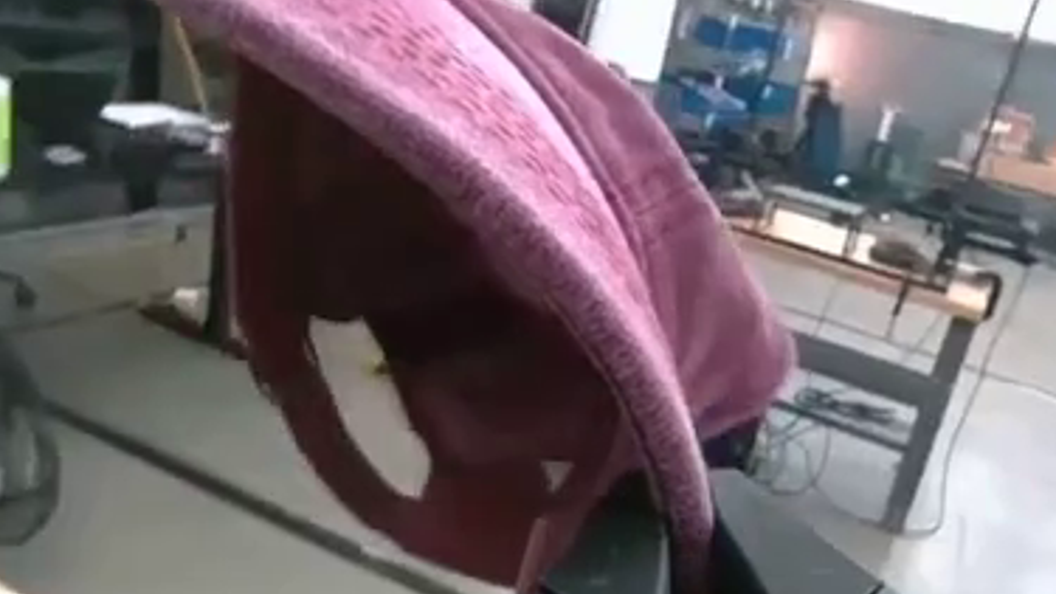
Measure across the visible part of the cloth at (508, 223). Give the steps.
True size ≈ 7.0 cm
Edges: (257, 378), (663, 129)
Size in the image = √((663 − 257)² + (378 − 129)²) = 476 px
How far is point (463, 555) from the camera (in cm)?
13.8
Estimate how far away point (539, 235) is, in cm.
8.5
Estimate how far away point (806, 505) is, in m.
3.063
